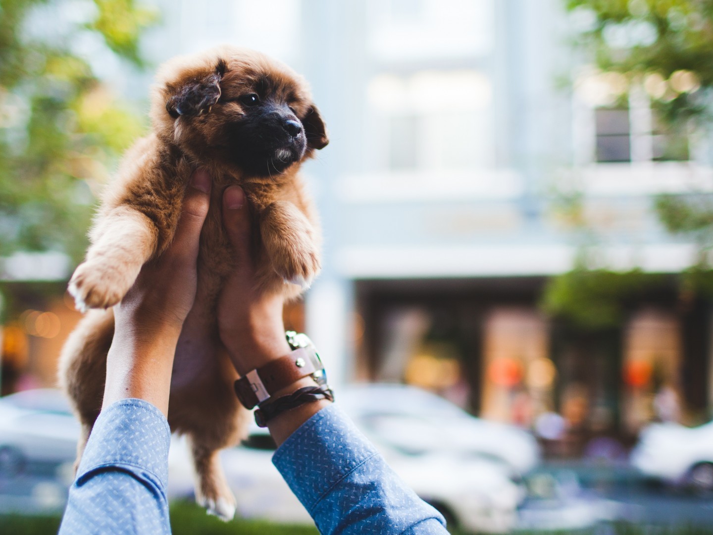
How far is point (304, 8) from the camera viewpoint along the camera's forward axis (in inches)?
506

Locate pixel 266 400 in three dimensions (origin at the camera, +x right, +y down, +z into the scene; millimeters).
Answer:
(-223, 328, 1449)

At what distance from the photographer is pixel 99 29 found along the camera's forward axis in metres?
5.08

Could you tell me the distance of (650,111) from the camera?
4.78 metres

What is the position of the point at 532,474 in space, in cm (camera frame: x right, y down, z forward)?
(304, 358, 1040)

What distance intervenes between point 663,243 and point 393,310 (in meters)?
6.45

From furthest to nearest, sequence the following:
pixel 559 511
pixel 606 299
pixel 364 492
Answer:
pixel 559 511, pixel 606 299, pixel 364 492

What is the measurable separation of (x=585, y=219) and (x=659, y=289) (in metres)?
9.77

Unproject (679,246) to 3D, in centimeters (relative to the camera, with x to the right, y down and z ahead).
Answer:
(646, -42, 1220)

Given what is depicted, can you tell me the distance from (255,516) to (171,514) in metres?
1.10

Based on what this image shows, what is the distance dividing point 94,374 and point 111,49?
180 inches

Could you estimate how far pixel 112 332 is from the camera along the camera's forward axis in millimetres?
1619

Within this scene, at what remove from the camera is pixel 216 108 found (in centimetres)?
170

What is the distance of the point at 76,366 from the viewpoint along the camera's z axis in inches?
61.7

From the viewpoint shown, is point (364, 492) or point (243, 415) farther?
point (243, 415)

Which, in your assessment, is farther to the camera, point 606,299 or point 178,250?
point 606,299

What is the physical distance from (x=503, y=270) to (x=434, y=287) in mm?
2382

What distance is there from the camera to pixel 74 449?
1029 centimetres

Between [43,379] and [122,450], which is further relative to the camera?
[43,379]

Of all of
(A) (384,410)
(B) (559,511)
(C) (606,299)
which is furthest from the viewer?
(A) (384,410)

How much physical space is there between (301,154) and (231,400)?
30.3 inches

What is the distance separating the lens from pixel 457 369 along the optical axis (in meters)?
15.3

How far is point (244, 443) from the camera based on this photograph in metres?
7.18
